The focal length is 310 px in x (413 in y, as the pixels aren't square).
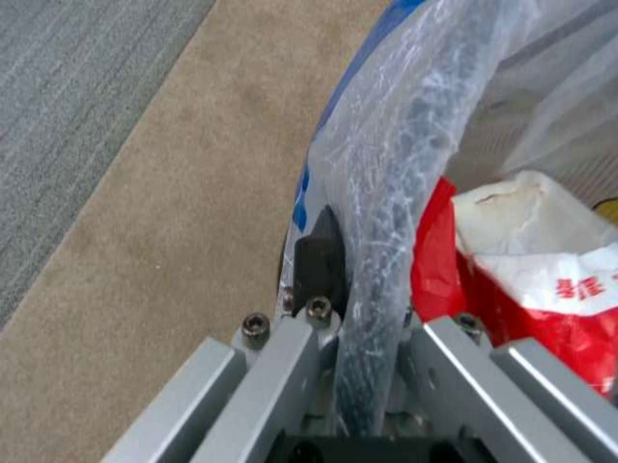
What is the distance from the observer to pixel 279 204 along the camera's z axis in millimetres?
546

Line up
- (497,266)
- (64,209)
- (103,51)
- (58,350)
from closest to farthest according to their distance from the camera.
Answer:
(497,266) < (58,350) < (64,209) < (103,51)

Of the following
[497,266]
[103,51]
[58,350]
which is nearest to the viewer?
[497,266]

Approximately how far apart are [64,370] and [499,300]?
0.53 meters

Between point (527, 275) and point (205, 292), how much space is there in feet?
1.42

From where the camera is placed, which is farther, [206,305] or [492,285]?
[206,305]

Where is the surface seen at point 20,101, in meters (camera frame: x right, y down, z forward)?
(-0.560, -0.193, 0.601)

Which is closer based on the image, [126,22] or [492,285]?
[492,285]

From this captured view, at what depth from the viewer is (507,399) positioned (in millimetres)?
66

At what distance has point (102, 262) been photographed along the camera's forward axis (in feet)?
1.61

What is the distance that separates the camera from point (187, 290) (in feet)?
1.59

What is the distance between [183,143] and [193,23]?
25.6cm

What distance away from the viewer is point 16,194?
0.53m

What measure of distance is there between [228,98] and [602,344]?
60.9 cm

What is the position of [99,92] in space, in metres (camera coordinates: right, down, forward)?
(-0.415, -0.209, 0.614)

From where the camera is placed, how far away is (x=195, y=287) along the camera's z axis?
19.20 inches

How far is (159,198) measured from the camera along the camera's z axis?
1.756 ft

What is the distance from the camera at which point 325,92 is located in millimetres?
630

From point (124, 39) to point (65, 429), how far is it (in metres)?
0.57

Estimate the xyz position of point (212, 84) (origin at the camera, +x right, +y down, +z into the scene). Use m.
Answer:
(-0.195, -0.225, 0.627)

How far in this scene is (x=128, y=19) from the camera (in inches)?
27.13

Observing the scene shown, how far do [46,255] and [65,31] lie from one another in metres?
0.41
